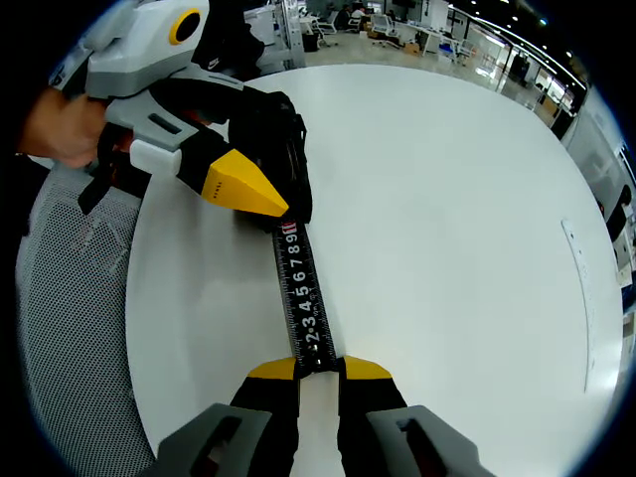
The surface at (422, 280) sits 13.9 cm from the camera.
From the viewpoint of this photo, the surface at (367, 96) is 22.3 cm away.
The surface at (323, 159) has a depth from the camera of 18.3 cm.
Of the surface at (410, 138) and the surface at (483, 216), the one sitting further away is the surface at (410, 138).
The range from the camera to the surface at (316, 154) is 18.6 cm.
